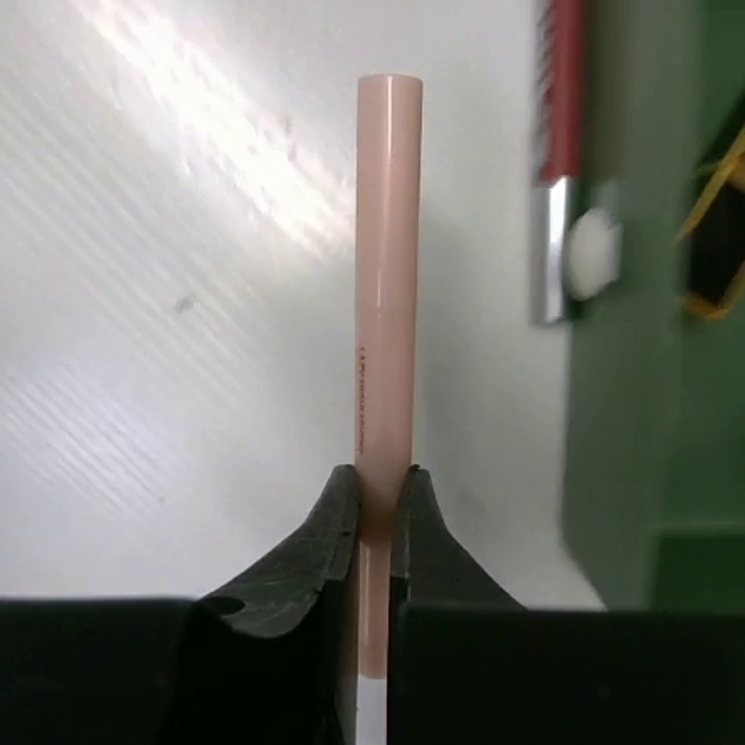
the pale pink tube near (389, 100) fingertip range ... 7.9 cm
